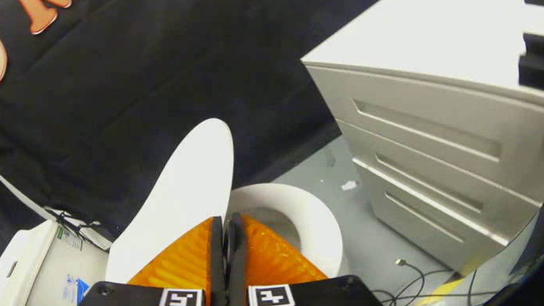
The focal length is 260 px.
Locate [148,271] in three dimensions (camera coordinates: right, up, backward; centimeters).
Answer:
(-4.6, -5.8, -8.6)

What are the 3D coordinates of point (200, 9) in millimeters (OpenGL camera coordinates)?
(-194, 470, -615)

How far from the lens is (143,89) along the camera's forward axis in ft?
2.262

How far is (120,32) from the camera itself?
0.568 metres

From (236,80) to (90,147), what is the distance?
571 mm

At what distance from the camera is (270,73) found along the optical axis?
0.802m

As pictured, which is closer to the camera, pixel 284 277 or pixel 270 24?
pixel 284 277

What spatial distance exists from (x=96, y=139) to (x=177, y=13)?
54.2 cm

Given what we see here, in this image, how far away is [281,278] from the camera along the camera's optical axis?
0.307ft

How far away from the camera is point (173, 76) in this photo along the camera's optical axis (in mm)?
699

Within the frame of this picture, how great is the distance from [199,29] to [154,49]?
148mm

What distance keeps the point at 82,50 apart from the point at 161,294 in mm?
805

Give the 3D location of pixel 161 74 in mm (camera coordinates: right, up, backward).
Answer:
(-327, 264, -684)

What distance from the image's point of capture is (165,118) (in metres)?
0.768

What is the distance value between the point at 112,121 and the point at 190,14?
0.460 metres

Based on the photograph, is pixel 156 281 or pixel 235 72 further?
pixel 235 72

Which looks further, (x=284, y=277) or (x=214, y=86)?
(x=214, y=86)

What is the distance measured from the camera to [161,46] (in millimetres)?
635

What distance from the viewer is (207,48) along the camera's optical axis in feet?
2.259

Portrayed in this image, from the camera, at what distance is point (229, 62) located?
737 mm

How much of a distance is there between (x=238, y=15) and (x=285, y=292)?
0.791 meters
